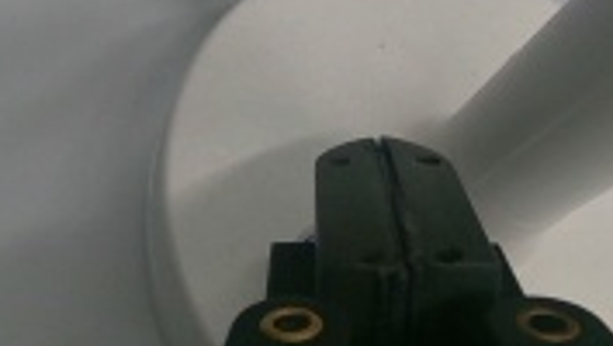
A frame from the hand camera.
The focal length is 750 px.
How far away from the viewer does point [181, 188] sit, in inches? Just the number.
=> 4.4
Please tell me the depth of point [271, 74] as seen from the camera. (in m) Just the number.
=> 0.123
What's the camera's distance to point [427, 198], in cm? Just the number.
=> 8.5
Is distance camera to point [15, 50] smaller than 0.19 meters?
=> Yes
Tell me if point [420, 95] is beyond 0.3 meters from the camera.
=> No
